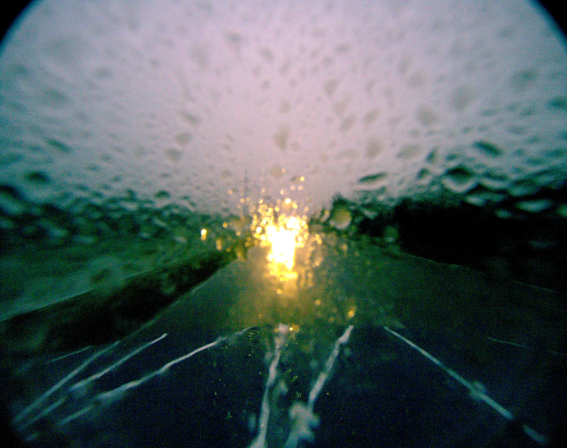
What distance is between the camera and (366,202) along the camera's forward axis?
3150cm

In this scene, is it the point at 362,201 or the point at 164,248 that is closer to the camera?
the point at 362,201

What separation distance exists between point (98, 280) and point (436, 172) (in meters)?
29.2

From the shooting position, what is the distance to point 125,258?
2879cm

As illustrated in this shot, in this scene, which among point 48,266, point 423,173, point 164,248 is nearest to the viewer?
point 423,173

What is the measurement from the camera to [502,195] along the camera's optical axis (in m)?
11.7

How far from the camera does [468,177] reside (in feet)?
43.7

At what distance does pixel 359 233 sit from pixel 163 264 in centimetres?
2483

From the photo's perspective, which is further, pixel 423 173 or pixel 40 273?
pixel 40 273

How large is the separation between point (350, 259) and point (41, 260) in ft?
149

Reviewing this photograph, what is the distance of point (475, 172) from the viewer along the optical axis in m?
12.8

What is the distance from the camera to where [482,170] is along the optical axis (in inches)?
570

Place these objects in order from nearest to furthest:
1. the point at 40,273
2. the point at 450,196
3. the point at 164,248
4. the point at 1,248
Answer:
the point at 450,196
the point at 40,273
the point at 164,248
the point at 1,248

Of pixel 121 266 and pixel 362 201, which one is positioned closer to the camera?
pixel 121 266

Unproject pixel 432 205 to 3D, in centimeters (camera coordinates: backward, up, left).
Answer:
(-1592, 170, -1185)

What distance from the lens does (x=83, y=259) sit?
94.7ft

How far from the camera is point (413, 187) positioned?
19.0 metres

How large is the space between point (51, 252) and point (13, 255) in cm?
525

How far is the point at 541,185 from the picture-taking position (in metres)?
8.96

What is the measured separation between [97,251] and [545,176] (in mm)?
56778

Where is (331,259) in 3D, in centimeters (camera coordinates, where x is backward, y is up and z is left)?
(-886, -150, -209)

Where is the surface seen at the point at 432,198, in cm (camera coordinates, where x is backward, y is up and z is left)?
(-1591, 222, -1183)

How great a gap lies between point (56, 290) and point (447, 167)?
3117 centimetres
